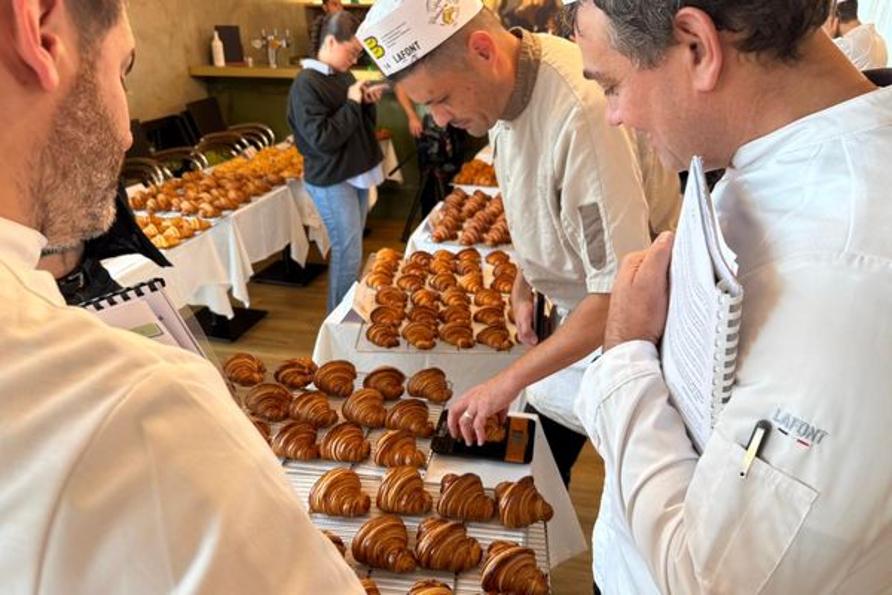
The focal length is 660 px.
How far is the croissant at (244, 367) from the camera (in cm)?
224.6
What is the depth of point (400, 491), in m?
1.562
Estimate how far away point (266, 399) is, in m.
1.951
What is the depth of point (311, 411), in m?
1.925
